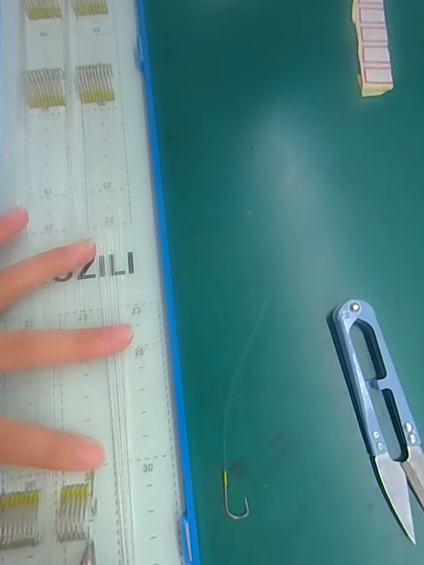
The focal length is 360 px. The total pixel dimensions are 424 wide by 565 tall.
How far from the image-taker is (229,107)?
0.527 meters

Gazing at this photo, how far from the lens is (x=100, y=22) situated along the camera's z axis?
21.8 cm

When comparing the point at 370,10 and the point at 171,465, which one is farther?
the point at 370,10

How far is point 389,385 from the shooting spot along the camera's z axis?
164 mm

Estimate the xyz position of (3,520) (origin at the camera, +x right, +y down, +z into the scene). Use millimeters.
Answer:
(-86, 99, 151)

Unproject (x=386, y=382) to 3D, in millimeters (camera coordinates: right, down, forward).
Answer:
(80, 46, 164)

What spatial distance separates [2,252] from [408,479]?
217 millimetres

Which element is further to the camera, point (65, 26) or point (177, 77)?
point (177, 77)

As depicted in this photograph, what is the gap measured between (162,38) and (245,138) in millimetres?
176

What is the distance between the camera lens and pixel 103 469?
15.9cm

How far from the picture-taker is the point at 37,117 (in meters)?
0.205

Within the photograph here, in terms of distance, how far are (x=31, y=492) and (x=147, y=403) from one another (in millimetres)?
60

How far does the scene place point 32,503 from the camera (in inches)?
6.07

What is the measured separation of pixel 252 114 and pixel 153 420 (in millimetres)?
485

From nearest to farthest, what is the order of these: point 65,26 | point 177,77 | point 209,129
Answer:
point 65,26
point 177,77
point 209,129

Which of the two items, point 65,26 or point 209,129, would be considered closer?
point 65,26

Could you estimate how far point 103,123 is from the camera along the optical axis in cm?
20.4

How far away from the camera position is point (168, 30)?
16.36 inches

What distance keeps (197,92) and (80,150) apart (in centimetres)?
36.8

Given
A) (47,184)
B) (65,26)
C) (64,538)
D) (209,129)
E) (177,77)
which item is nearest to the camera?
(64,538)

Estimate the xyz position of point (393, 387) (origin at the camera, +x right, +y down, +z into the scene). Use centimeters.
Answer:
(8.4, 4.9, 16.4)

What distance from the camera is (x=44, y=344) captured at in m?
0.154

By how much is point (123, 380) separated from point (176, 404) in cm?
2.7
